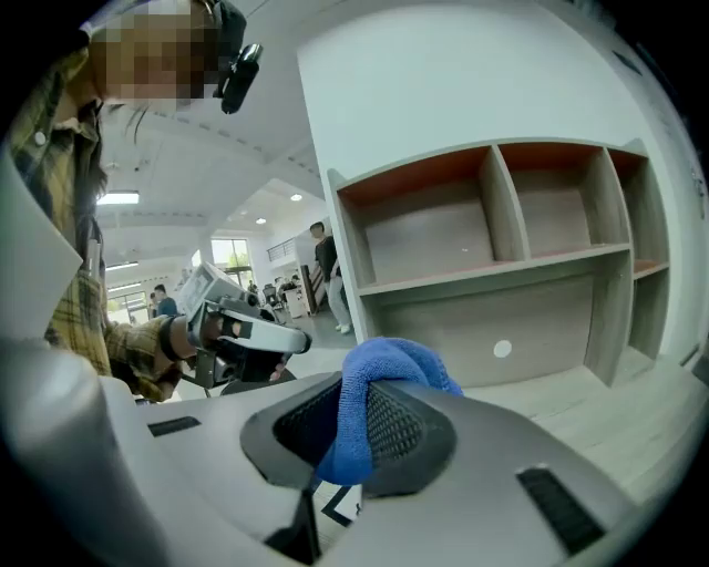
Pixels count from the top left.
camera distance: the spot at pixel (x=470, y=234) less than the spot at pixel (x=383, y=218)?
Yes
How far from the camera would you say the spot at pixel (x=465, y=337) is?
37.0 centimeters
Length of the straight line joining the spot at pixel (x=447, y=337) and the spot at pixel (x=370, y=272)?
25.8 centimeters
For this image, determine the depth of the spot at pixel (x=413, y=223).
37.7 centimeters
